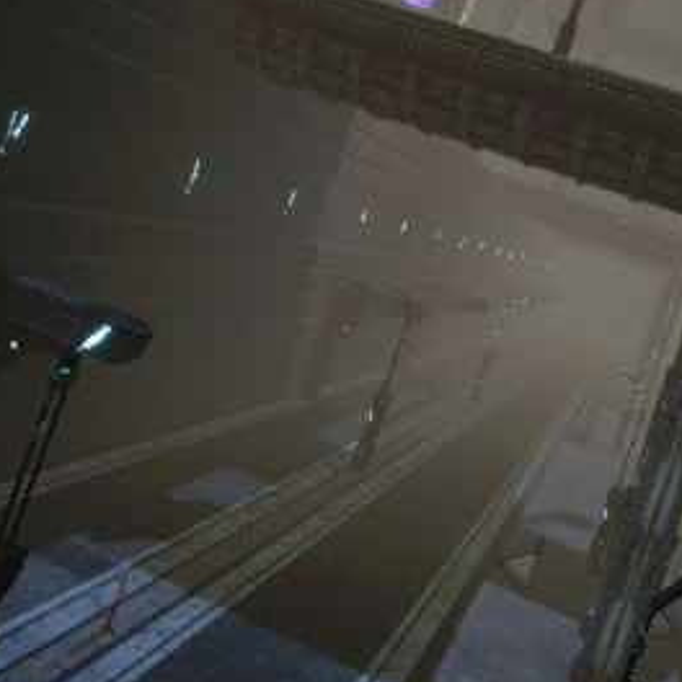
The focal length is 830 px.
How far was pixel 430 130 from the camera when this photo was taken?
771 inches

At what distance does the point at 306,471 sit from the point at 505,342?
1874 inches

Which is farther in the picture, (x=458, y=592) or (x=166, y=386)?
(x=166, y=386)

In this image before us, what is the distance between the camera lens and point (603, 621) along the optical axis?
682 inches

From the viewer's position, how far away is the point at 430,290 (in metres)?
43.1

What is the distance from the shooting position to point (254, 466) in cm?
2451

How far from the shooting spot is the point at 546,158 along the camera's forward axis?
685 inches

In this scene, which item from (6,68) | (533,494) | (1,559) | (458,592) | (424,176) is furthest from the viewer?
(424,176)

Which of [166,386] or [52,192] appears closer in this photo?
[52,192]

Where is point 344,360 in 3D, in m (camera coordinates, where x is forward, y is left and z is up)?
(37.20, -0.42, -0.65)

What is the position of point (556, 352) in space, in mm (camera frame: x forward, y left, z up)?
(75686, -20311, -943)

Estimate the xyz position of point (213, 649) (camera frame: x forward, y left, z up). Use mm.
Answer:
(15626, 1978, -5088)

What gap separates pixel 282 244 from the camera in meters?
26.5

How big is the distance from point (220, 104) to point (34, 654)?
12.1 m

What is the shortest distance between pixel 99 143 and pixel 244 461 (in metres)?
10.5

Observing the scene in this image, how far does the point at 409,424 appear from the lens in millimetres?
33936

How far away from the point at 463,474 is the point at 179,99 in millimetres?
16893

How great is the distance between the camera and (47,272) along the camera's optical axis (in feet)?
57.5

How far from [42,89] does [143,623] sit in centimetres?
955

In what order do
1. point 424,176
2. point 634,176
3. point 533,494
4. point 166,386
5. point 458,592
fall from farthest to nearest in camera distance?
point 424,176 → point 533,494 → point 166,386 → point 458,592 → point 634,176

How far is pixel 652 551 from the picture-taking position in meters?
16.8

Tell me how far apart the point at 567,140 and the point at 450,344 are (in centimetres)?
4034

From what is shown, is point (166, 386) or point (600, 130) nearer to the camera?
point (600, 130)
